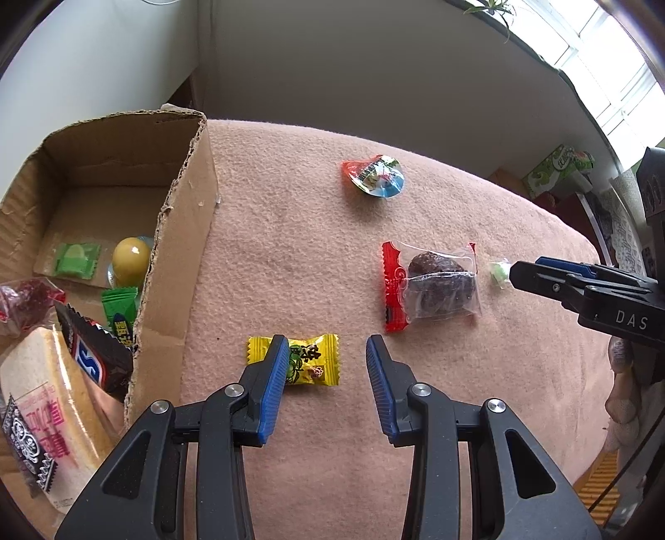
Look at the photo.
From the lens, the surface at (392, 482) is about 11.4 centimetres away.
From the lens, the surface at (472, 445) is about 6.1 centimetres away.
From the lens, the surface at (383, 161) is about 17.1 centimetres away.
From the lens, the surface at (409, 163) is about 20.3 centimetres away.
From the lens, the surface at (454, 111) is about 52.8 centimetres away.
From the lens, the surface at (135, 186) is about 13.7 centimetres away.
